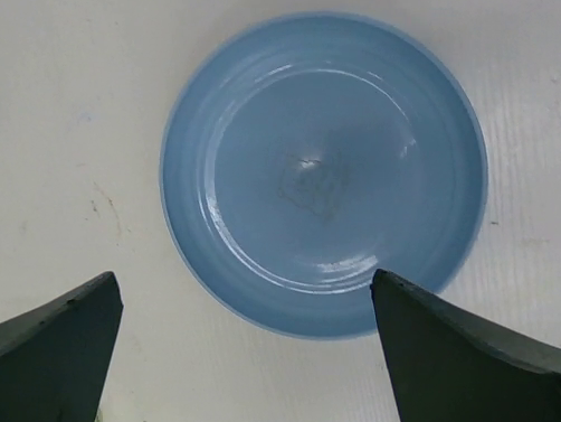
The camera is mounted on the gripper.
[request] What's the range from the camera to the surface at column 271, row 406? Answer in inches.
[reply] I'd say 13.0 inches.
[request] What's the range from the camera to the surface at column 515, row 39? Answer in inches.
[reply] I'd say 9.7 inches.
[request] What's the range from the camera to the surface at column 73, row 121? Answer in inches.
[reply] I'd say 12.8 inches.
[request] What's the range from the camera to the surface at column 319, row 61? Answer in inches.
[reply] I'd say 10.5 inches.
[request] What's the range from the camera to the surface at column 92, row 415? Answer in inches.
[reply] I'd say 4.6 inches.
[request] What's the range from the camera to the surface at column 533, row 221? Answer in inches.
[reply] I'd say 10.3 inches.
